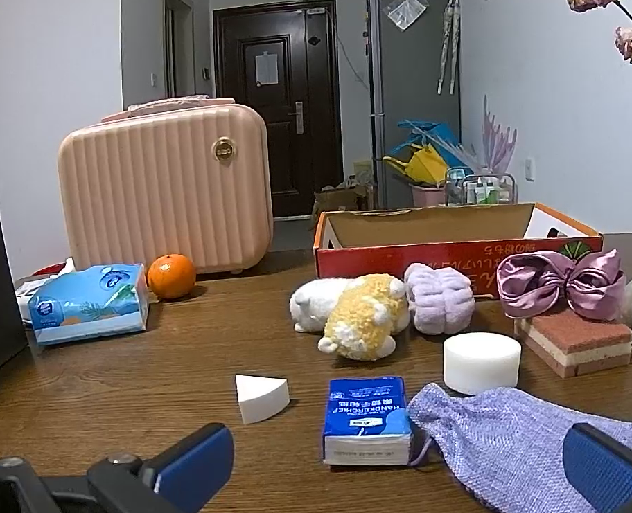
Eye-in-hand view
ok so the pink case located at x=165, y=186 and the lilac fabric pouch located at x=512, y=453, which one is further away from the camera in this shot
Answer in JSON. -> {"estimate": "pink case"}
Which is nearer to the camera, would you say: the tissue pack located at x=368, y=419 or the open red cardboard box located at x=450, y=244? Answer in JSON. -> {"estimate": "tissue pack"}
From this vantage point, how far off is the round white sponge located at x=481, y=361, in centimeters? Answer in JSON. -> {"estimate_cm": 36.4}
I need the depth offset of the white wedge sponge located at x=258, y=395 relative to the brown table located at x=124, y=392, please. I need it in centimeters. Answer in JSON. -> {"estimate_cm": -6.2}
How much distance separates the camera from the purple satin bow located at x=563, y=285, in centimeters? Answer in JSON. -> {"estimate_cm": 43.3}
